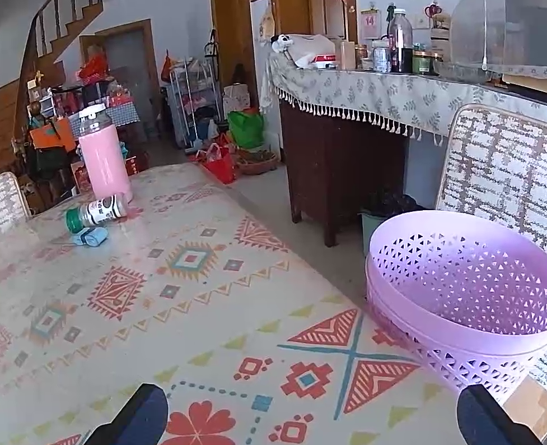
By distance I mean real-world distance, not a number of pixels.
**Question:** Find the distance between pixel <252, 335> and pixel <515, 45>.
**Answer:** Roughly 3 ft.

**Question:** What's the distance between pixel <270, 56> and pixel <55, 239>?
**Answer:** Estimated: 5 ft.

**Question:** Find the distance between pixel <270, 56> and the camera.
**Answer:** It's roughly 5 ft from the lens.

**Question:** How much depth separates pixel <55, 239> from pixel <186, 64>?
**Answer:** Pixel <186, 64> is 10 ft farther back.

